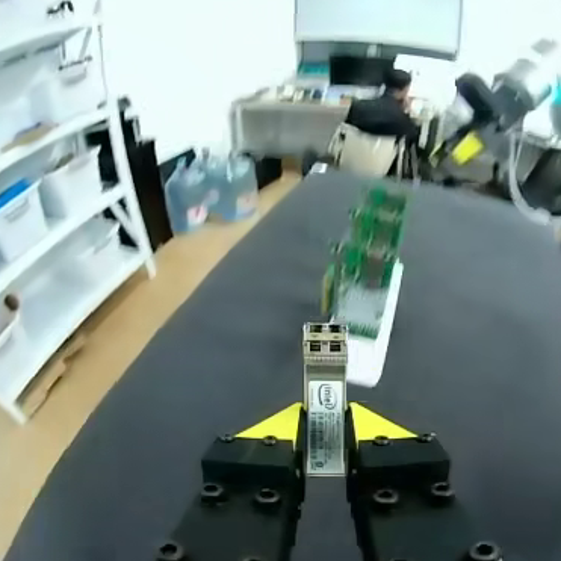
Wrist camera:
Input: Tell me if the optical module would slide into a 1.2 inches opening without touching the sides. True or false?
Output: True
Input: Find the distance between the optical module and the camera. Answer in a sentence.
Output: Along the camera's viewing axis, the optical module is 4.4 inches out.
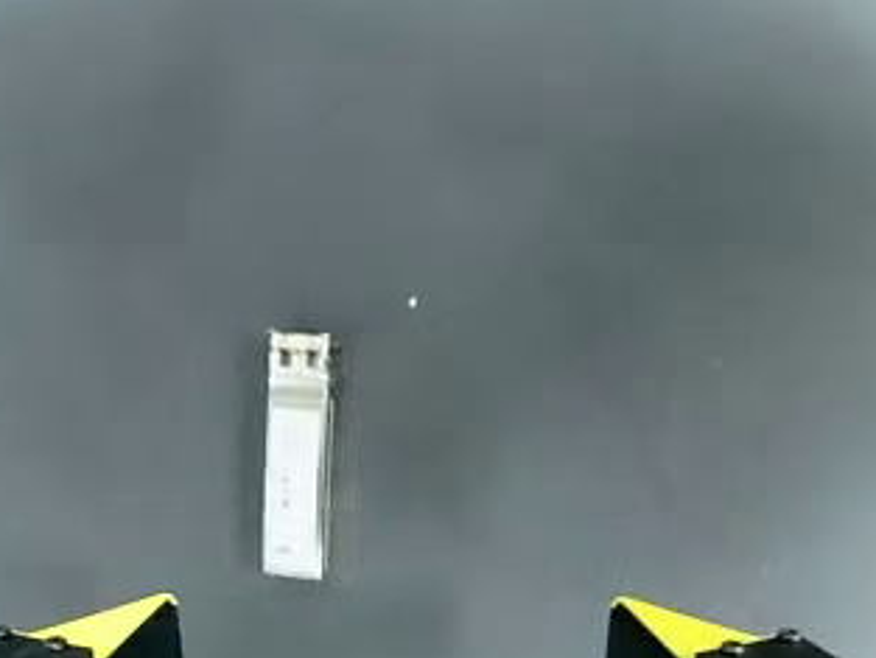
Input: Find the distance between the module and the camera. Answer in a sentence.
Output: Along the camera's viewing axis, the module is 5.1 inches out.
